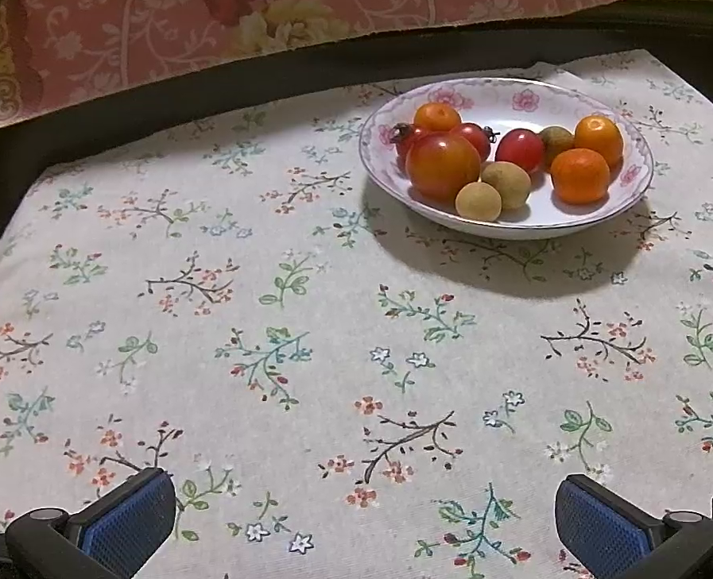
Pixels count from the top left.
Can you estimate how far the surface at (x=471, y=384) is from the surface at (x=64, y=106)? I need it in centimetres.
roughly 36.8 centimetres

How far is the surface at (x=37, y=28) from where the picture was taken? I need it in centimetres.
roughly 39.2 centimetres

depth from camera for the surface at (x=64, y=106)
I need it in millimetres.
roughly 409 millimetres

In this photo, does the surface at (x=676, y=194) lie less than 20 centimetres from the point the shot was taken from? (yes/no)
no

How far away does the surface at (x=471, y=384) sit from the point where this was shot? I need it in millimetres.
roughly 258 millimetres

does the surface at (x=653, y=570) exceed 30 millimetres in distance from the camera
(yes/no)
yes

